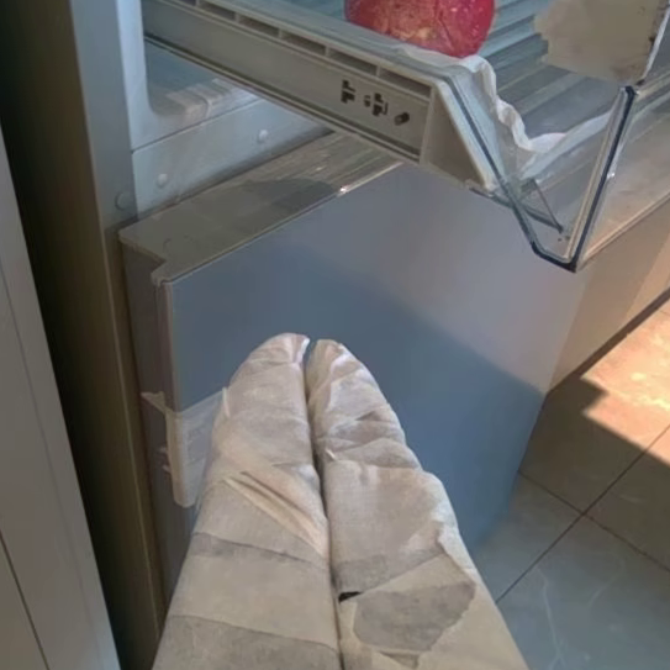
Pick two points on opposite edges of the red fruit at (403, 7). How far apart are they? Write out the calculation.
True size ≈ 7.8 cm
Edge pixels: (344, 7), (495, 7)
Size in the image = 495 - 344 = 151 px
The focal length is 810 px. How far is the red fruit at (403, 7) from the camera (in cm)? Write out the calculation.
Depth = focal length · true size / size in the image = 810 · 7.8 / 151 = 41.8 cm
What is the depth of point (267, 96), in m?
0.414
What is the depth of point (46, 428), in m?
0.526
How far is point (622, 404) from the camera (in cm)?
144.9
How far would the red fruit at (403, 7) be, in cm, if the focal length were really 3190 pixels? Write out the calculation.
Depth = focal length · true size / size in the image = 3190 · 7.8 / 151 = 164.8 cm
